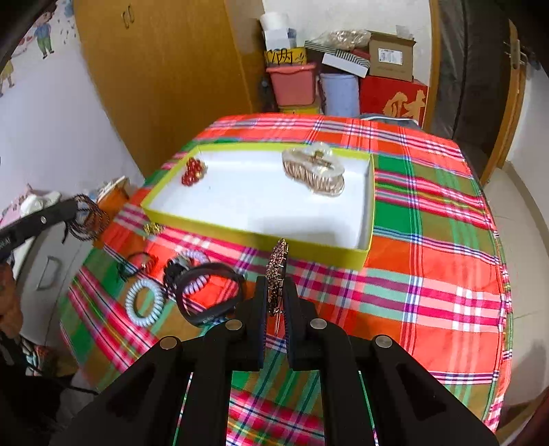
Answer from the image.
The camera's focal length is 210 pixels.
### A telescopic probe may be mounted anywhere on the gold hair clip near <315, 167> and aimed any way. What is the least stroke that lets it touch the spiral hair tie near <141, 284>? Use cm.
19.8 centimetres

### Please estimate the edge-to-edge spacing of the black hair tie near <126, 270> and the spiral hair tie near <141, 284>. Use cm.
1.3 centimetres

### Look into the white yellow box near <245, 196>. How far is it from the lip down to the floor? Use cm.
2.9 centimetres

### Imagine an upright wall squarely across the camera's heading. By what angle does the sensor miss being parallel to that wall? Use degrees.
49 deg

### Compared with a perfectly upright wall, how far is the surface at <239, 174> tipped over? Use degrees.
89 deg

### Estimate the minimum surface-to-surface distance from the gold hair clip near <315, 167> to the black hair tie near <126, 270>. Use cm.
19.3 centimetres

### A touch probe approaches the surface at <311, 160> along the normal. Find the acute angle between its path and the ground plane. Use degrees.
83 deg

